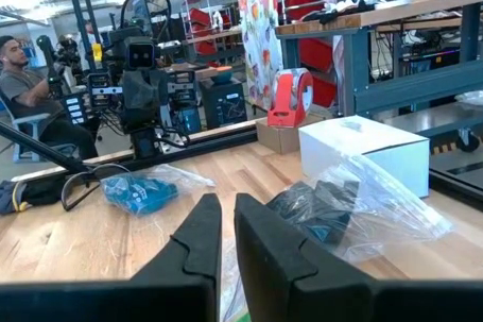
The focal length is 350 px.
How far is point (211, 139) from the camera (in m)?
0.821
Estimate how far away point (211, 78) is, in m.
2.305
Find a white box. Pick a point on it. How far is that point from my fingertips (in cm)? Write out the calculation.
Where the fingertips would meet: pixel (232, 215), depth ≈ 10.9 cm
White box: pixel (351, 135), depth ≈ 47.3 cm
Forward = object depth - fingertip depth = 47.3 - 10.9 = 36.4 cm
Right of the fingertips ≈ 19.9 cm
Down from the fingertips ≈ -4.7 cm
Straight-line distance = √(forward² + right² + down²) = √(36.4² + 19.9² + (-4.7)²) = 41.7 cm
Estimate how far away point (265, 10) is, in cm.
289.6
